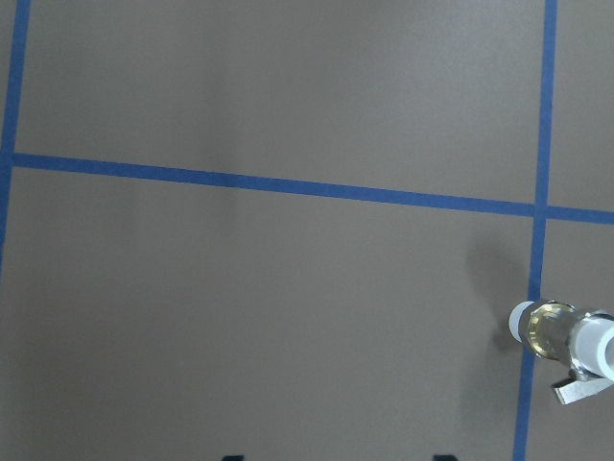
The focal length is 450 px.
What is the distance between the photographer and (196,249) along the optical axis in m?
0.33

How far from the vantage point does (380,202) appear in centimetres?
33.9

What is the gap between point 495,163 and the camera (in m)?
0.34

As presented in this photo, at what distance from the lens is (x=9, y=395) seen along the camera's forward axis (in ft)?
1.06

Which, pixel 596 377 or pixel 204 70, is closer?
pixel 596 377

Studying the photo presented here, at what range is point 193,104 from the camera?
0.33m

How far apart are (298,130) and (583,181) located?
22.6 cm

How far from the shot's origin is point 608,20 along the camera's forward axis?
349 millimetres

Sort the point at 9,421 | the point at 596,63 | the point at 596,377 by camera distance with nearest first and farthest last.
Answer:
the point at 596,377 → the point at 9,421 → the point at 596,63

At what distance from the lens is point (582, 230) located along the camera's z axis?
347mm

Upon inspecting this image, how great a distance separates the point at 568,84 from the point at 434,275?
18.4 centimetres

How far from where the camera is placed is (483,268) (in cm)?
34.3

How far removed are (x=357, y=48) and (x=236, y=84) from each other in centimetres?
9.6

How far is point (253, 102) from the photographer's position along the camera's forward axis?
1.097 ft

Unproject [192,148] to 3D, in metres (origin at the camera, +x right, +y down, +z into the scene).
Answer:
(-0.085, -0.063, 0.332)

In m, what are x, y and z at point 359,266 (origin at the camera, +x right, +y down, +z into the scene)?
(0.040, 0.026, 0.338)

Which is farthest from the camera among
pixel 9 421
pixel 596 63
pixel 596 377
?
pixel 596 63

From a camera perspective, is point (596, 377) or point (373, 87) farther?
point (373, 87)

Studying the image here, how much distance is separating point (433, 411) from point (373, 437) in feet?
0.16

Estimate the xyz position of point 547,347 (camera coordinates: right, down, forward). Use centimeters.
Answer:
(15.9, 7.6, 29.4)

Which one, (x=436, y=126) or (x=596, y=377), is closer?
(x=596, y=377)

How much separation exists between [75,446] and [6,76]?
0.28m

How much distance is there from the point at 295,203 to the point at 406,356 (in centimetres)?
14.4
